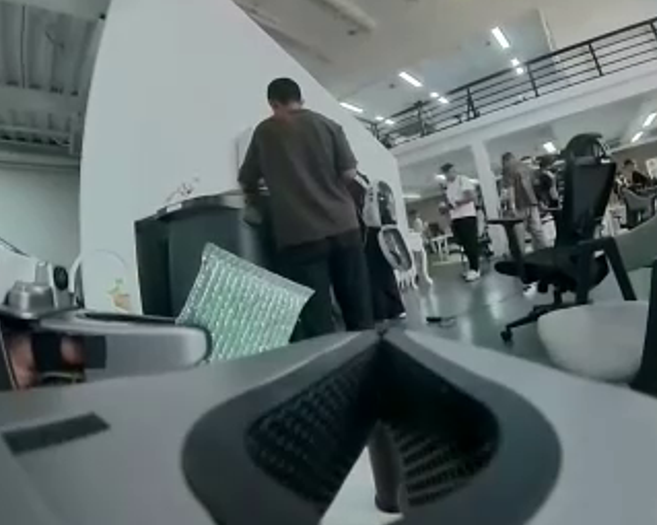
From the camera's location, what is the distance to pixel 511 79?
12.912 ft

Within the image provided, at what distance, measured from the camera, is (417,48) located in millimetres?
4790

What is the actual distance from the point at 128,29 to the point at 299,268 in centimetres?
151.1

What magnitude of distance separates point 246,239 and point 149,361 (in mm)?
1141

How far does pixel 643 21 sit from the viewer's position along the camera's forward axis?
2174mm

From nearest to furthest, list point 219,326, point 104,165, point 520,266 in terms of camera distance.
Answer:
1. point 219,326
2. point 104,165
3. point 520,266

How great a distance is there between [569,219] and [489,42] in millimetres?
5096

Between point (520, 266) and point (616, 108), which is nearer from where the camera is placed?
point (520, 266)

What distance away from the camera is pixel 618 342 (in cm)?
46.3

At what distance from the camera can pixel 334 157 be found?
1.339 meters

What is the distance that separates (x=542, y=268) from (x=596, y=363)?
3.577 ft

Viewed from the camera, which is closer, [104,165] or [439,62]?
[104,165]

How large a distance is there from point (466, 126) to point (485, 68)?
4.560ft

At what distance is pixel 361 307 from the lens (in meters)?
1.385

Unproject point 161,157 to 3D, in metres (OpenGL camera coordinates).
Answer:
(-1.157, 0.651, -1.967)

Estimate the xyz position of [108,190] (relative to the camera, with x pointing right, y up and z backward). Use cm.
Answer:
(-99.7, 26.6, -127.3)

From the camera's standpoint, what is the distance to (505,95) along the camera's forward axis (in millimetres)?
4098

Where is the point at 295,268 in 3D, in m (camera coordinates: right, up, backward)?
(-0.134, -0.027, -1.293)

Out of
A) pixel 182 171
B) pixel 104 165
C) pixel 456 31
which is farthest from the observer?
pixel 456 31

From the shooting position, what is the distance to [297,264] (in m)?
1.288

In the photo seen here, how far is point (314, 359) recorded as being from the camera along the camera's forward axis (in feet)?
0.314

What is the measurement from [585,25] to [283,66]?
15.758ft

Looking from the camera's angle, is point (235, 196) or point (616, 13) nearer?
point (235, 196)
